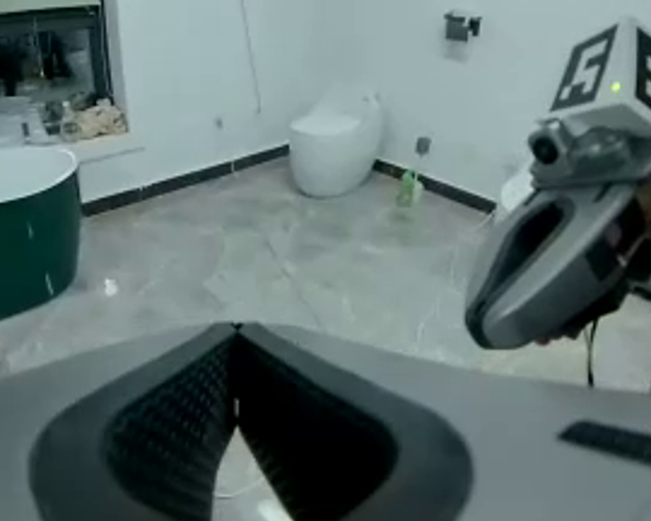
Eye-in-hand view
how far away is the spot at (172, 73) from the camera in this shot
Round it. Roughly 168 cm.
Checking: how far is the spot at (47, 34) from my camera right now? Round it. Roughly 124 cm.
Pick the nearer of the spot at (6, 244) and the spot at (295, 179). The spot at (6, 244).
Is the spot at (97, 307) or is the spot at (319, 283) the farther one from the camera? The spot at (319, 283).
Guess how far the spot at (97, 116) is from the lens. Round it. Roughly 154 cm.
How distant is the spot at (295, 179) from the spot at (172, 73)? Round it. Roughly 99 cm.
